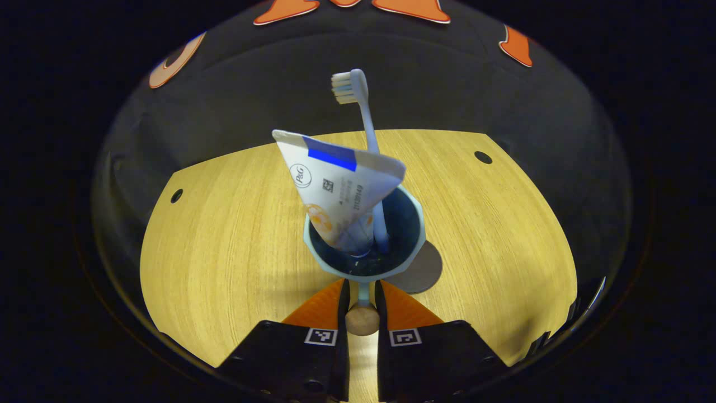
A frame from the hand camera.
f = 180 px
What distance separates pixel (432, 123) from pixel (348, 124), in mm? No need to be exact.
214

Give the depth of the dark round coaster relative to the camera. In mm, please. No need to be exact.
198

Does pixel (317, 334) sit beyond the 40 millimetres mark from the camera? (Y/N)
Y.

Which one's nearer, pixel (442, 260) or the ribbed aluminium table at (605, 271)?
Ribbed aluminium table not visible.

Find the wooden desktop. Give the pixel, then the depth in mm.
(224, 224), 249 millimetres

